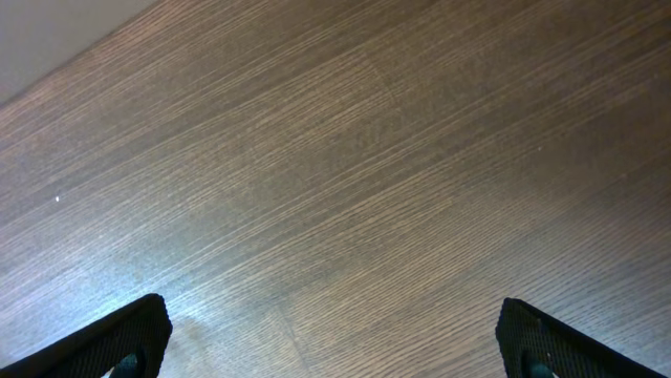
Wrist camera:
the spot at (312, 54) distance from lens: 29.3cm
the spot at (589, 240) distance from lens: 26.1cm
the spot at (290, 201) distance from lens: 28.5cm
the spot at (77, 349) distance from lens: 6.3cm
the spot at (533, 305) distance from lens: 26.2cm
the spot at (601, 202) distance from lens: 26.3cm
